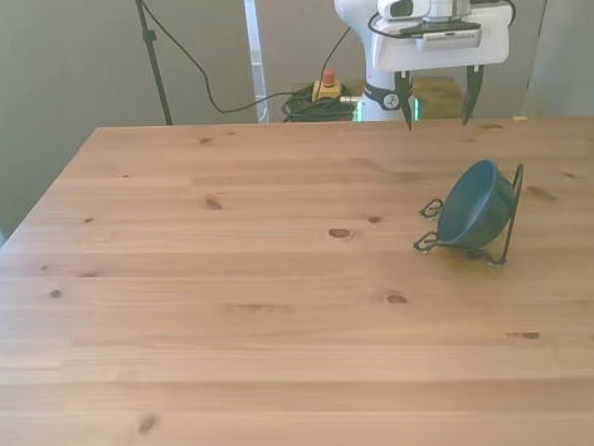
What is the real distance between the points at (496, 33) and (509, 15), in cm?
3.2
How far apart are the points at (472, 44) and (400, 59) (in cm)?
10.3
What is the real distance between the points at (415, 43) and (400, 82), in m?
0.062
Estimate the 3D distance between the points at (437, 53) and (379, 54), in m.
0.084
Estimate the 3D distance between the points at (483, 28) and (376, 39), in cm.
15.2
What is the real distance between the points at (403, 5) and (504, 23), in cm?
14.8
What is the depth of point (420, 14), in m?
0.674
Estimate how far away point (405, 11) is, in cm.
67.7
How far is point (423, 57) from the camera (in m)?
0.720
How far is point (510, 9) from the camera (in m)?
0.702
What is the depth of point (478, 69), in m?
0.735
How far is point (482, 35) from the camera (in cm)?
70.8
